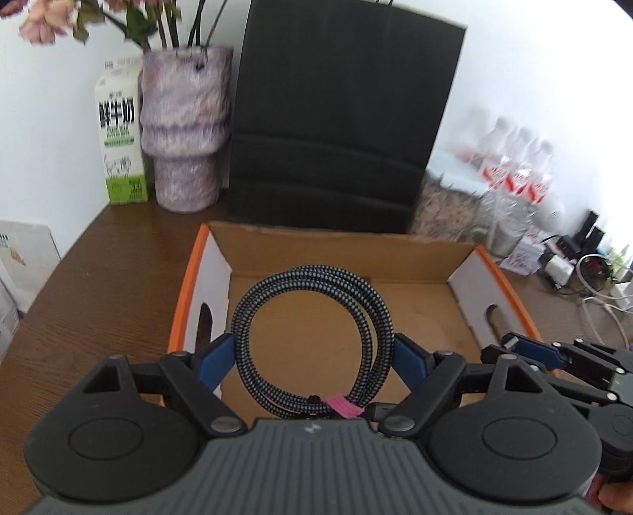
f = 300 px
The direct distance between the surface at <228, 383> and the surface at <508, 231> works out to 17.6 inches.
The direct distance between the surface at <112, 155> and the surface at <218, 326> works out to 13.0 inches.
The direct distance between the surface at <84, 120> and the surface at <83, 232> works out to 10.0 inches.
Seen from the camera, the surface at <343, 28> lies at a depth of 10.1 inches.
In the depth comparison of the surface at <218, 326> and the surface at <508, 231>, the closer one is the surface at <218, 326>.
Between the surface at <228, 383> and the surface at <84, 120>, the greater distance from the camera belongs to the surface at <84, 120>.
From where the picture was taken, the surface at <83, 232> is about 13.7 inches away.
